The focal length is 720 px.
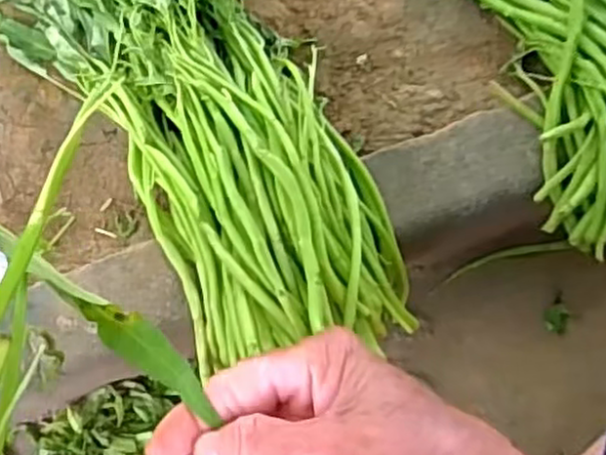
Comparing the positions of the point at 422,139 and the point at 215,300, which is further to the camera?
the point at 422,139

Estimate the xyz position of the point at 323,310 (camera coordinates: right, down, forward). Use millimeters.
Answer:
(12, 61, 538)

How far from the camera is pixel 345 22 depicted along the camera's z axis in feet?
2.507

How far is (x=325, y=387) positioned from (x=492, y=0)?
612 mm

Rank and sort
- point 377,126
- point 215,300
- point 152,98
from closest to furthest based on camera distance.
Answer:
point 215,300 < point 152,98 < point 377,126

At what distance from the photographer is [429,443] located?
24.6cm

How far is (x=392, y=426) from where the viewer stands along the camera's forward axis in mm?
248

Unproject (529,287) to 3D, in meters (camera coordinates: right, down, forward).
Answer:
(0.219, 0.060, 0.782)

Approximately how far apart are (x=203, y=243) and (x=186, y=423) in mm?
318

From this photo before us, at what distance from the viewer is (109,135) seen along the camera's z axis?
68.8 centimetres

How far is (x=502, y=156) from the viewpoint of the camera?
69.9 cm

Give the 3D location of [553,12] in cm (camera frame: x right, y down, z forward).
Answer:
(22.4, -19.9, 72.3)

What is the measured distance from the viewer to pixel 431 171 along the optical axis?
0.686 metres

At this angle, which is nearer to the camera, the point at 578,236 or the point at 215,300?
the point at 215,300

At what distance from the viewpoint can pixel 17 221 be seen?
629 millimetres

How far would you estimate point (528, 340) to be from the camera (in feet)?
2.488

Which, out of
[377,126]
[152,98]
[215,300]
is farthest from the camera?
[377,126]

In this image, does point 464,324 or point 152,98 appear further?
point 464,324

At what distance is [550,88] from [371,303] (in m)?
0.275

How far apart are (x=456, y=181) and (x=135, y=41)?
0.325 metres

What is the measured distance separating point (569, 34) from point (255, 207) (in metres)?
0.332

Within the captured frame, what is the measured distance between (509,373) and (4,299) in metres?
0.598

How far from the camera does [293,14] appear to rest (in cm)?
75.5
